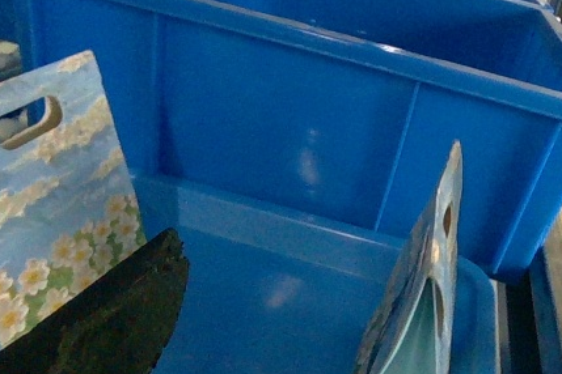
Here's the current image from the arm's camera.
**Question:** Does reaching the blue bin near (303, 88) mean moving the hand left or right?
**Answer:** left

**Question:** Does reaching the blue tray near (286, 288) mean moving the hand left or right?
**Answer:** left

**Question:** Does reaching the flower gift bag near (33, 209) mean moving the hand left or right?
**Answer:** left

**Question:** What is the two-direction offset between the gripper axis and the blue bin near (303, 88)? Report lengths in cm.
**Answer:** 4.7 left, 8.5 down

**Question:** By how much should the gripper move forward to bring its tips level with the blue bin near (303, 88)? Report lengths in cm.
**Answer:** 25.1

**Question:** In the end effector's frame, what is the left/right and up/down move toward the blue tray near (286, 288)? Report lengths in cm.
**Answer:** 6.0 left, 21.7 down

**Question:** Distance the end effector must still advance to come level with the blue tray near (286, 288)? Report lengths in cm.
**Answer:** 19.3

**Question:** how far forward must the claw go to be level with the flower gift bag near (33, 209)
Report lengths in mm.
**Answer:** 139

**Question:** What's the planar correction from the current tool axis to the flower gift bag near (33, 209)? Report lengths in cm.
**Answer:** 17.9 left, 10.3 down

